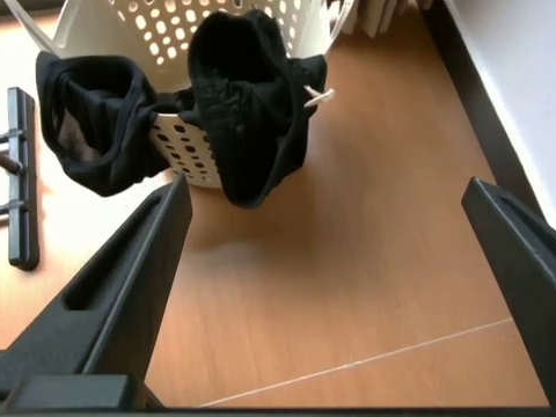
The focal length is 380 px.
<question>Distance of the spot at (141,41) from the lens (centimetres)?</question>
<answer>The depth is 72 centimetres.</answer>
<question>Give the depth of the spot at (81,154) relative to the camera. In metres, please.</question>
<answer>The depth is 0.52 metres.</answer>
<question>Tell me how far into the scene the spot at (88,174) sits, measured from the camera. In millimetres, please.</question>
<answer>I'd estimate 510 millimetres.</answer>
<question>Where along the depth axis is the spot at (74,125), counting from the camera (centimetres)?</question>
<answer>51 centimetres from the camera.</answer>
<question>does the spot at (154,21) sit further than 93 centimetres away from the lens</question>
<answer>no</answer>
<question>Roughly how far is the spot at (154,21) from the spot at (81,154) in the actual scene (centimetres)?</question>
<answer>Looks like 35 centimetres.</answer>
